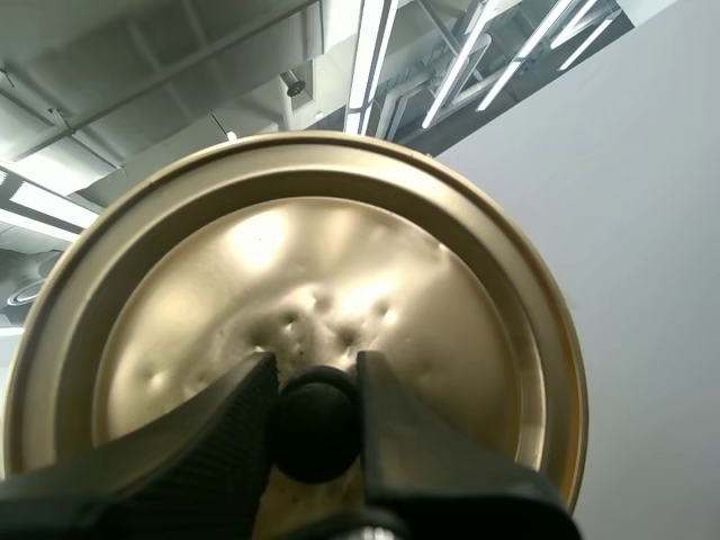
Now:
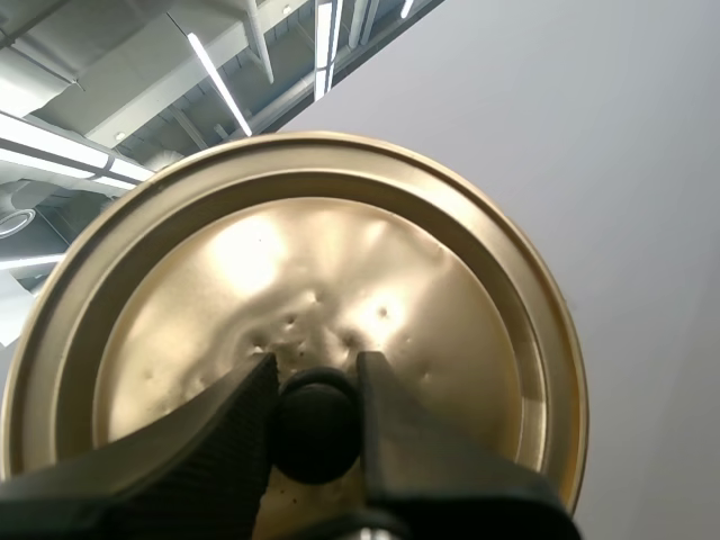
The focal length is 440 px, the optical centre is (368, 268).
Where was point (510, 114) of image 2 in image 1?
[528, 235]
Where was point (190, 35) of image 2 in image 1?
[230, 133]
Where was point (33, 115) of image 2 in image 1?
[77, 193]
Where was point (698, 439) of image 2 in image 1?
out of view
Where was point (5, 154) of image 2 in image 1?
[44, 228]
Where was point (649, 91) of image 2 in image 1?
[661, 222]
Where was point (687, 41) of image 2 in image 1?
[693, 180]
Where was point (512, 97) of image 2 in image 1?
[530, 220]
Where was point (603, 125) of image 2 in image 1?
[618, 251]
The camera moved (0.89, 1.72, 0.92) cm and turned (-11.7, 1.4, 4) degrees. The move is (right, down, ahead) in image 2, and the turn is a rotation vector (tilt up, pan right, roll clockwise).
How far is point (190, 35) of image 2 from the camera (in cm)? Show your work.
Same point in image 1: (230, 133)
Lens distortion: small
Corrected for the turn = (230, 133) rotated by (11.7, -1.4, -4) degrees = (192, 37)
Parallax in x = 192 − 190 = 2 px, too small to triangulate
Depth by eye ≈ 237.0 cm
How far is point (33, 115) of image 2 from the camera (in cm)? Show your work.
Same point in image 1: (77, 193)
Lens distortion: small
Corrected for the turn = (77, 193) rotated by (11.7, -1.4, -4) degrees = (37, 117)
Parallax in x = 37 − 33 = 4 px, too small to triangulate
Depth by eye ≈ 216.5 cm
